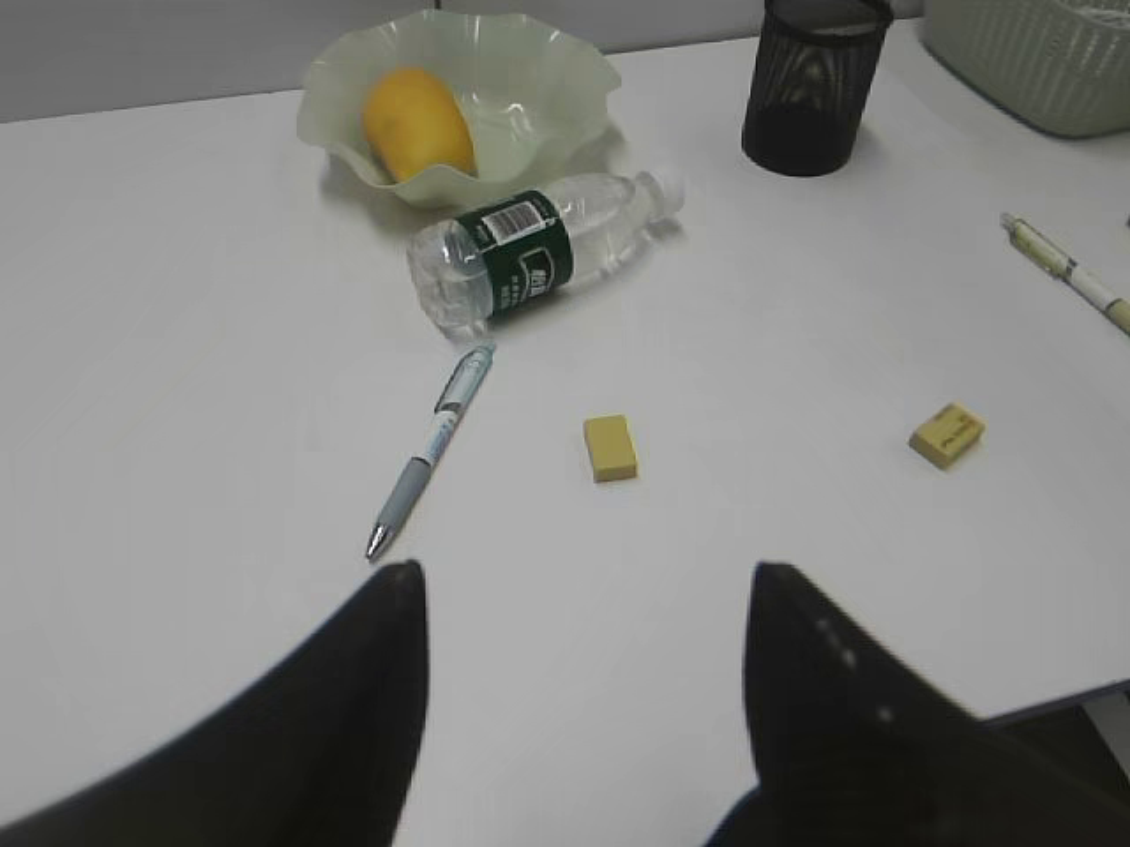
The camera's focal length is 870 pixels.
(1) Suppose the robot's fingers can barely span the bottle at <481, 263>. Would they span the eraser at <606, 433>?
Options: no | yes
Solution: yes
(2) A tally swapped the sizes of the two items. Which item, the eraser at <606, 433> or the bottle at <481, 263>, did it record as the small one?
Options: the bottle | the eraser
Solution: the bottle
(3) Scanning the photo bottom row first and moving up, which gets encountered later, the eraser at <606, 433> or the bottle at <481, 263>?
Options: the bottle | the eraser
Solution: the bottle
